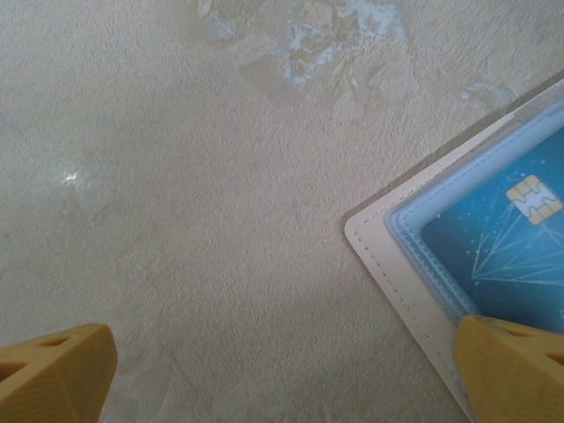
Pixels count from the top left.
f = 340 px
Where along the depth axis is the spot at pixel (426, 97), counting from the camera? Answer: 0.106m
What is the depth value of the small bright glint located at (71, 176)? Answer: 0.125m
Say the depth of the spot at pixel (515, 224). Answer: 0.093m
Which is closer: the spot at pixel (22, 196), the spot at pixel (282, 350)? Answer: the spot at pixel (282, 350)
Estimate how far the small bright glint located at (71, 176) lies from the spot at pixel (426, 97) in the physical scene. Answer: 0.126m
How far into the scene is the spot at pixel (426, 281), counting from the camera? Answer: 0.098m
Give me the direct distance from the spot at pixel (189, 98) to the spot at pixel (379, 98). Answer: 0.065m
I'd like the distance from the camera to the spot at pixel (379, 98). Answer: 0.109m
